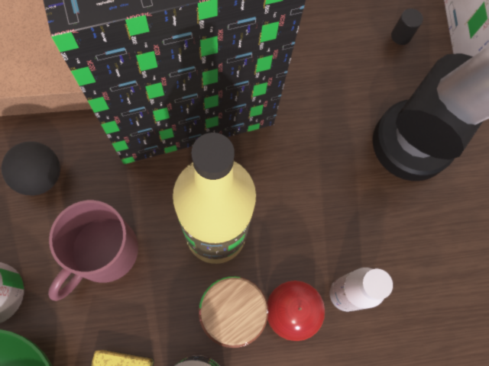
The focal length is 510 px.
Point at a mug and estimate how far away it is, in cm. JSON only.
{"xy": [90, 245], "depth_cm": 62.7}
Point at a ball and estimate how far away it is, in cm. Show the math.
Location: (30, 168)
Endpoints: (30, 141), (30, 194)
Size in pixels = 194 − 141 = 53 px
Real size ≈ 6.4 cm
Distance = focal length × real size / size in pixels = 510 × 6.4 / 53 = 61.6 cm
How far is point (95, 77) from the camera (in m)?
0.448
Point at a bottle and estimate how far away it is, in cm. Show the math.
Location: (361, 289)
Endpoints: (355, 271), (367, 307)
Size in pixels = √((367 − 355)² + (307 − 271)²) = 38 px
Real size ≈ 4.0 cm
Distance = focal length × real size / size in pixels = 510 × 4.0 / 38 = 53.7 cm
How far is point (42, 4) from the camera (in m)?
0.668
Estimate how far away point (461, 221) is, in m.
0.663
